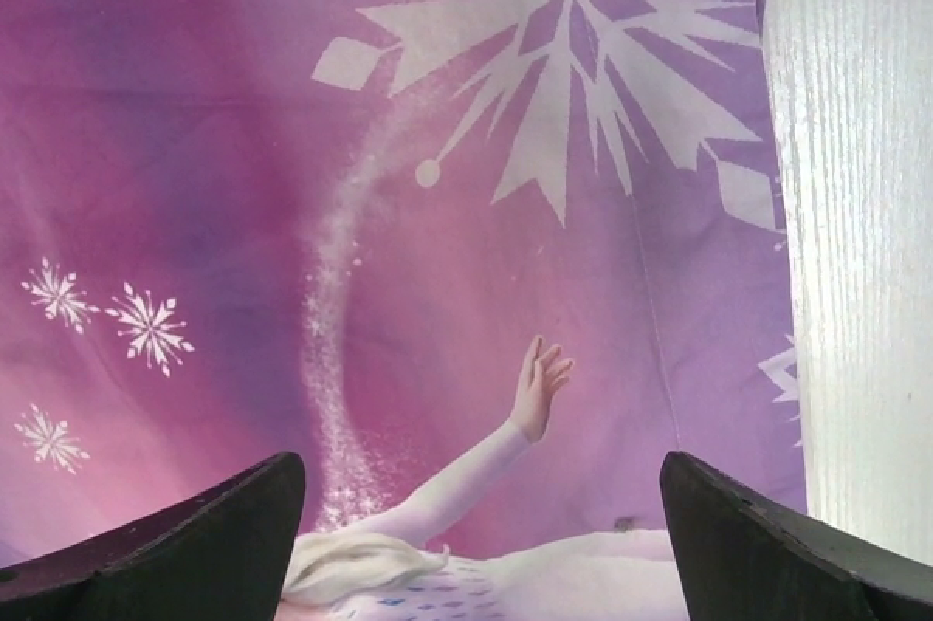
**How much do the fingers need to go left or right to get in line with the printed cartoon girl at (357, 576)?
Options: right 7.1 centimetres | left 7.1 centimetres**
left 7.1 centimetres

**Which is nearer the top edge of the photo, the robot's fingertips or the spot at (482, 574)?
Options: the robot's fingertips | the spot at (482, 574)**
the robot's fingertips

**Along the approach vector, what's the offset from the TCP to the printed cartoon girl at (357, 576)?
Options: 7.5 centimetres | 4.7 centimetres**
4.7 centimetres

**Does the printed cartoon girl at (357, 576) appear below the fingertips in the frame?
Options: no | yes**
yes

